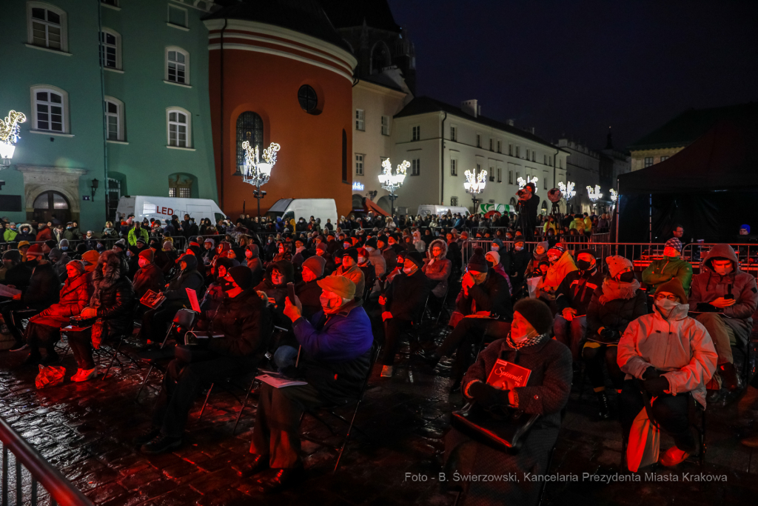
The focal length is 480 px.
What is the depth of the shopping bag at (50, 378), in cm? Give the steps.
Endpoints: (35, 378), (63, 378)
True size ≈ 35.4 cm
Size in pixels = 63 - 35 = 28 px
Distance from the camera = focal length * true size / size in pixels = 480 * 35.4 / 28 = 606.9 cm
